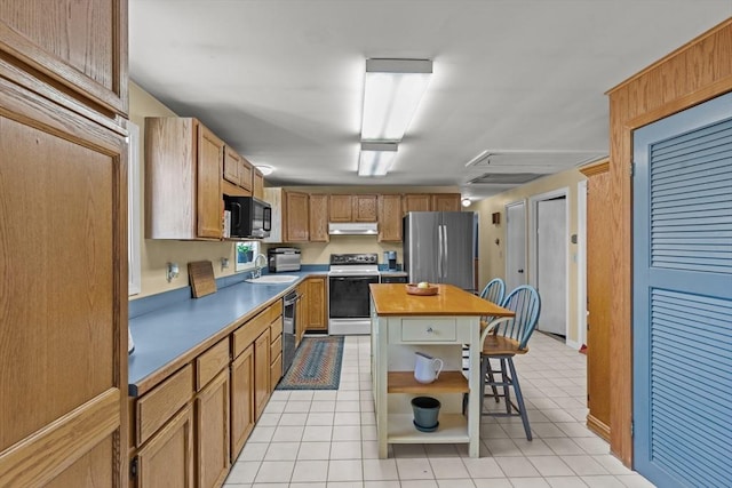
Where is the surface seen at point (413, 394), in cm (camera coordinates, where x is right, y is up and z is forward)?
(31, -99, 246)

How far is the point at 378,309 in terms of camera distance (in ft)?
7.54

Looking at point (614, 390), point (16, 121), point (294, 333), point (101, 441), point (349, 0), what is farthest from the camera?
point (294, 333)

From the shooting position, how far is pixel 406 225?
5613 millimetres

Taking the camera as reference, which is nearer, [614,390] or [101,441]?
[101,441]

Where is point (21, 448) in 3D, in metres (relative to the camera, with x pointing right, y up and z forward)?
(-0.61, -0.36, 0.66)

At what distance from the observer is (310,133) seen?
3271 mm

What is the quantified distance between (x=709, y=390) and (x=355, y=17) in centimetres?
231

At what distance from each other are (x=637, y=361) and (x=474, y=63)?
74.6 inches

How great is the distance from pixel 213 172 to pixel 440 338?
1924mm

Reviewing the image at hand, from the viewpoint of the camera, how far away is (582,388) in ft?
11.0

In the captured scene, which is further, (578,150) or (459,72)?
(578,150)

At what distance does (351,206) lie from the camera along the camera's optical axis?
583cm

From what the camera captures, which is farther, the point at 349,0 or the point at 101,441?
the point at 349,0

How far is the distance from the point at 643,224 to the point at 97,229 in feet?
8.03

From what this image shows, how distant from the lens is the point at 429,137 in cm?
344

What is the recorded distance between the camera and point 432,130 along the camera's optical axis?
10.6ft

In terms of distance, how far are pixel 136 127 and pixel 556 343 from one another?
5.09 meters

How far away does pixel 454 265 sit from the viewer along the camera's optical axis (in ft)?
17.4

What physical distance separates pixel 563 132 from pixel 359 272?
3.15 m

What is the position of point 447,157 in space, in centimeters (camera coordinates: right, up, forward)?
(91, 97, 417)

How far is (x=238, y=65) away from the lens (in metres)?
2.06

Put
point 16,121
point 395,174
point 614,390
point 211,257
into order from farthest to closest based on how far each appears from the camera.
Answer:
point 395,174, point 211,257, point 614,390, point 16,121
